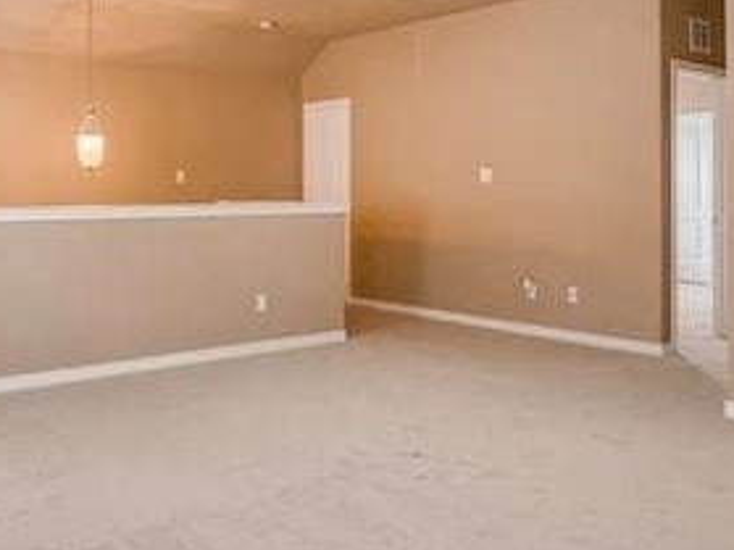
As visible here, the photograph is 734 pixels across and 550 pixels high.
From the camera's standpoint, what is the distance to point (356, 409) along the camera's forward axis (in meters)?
4.58

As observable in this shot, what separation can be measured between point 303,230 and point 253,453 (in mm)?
2709

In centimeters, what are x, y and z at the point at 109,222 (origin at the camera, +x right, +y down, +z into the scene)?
(-163, -34, 529)

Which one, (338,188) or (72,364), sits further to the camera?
(338,188)

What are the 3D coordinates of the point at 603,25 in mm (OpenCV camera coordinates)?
(1677, -1793, 6127)

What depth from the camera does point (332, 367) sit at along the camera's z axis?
5.59 meters

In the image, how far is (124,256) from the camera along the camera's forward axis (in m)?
5.36

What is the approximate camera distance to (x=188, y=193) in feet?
26.9

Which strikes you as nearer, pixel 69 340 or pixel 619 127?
pixel 69 340

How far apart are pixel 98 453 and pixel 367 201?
4.74 m

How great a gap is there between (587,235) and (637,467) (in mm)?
2915

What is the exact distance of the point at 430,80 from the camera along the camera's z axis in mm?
7362

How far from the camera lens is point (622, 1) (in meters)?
6.00

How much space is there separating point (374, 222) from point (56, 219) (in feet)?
11.8

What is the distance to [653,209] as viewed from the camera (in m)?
6.02

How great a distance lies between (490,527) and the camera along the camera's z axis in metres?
3.07

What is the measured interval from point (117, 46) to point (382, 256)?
10.1ft

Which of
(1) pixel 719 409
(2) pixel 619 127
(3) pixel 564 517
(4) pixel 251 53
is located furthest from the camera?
(4) pixel 251 53

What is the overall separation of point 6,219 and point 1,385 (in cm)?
95

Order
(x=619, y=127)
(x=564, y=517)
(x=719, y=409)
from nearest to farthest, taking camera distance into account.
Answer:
(x=564, y=517), (x=719, y=409), (x=619, y=127)

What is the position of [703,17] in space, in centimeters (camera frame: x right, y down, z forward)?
(240, -186, 622)

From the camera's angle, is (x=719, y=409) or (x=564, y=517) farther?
(x=719, y=409)

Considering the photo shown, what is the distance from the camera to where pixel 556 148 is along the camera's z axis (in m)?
6.53
